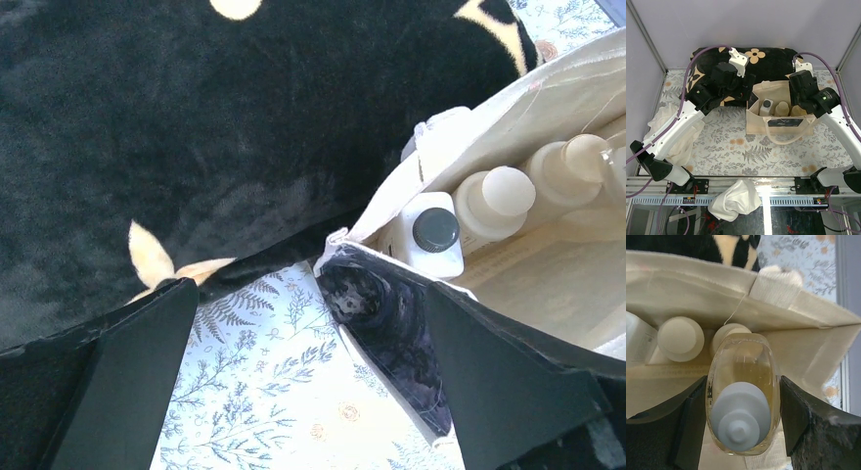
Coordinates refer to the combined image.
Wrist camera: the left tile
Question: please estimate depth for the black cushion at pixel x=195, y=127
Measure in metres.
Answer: It's 0.279 m away.

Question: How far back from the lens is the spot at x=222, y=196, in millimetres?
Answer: The spot at x=222, y=196 sits about 308 mm away.

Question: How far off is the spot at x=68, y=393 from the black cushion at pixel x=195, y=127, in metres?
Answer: I'd say 0.237 m.

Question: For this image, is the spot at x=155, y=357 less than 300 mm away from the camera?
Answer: Yes

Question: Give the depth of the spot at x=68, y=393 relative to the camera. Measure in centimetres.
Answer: The camera is 7.6 cm from the spot at x=68, y=393.

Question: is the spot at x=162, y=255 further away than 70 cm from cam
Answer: No

